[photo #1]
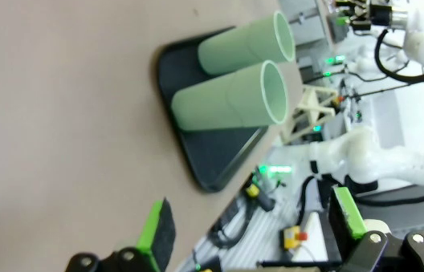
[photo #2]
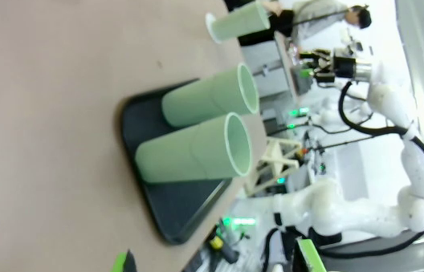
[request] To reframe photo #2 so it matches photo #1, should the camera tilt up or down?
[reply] Down
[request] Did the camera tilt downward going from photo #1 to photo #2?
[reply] No
